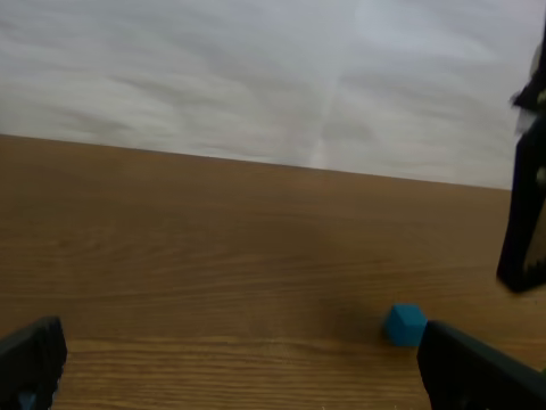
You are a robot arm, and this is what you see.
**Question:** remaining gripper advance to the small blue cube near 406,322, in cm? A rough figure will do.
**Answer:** 19 cm

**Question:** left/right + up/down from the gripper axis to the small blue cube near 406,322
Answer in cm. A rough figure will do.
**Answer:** 14 cm right, then 17 cm down

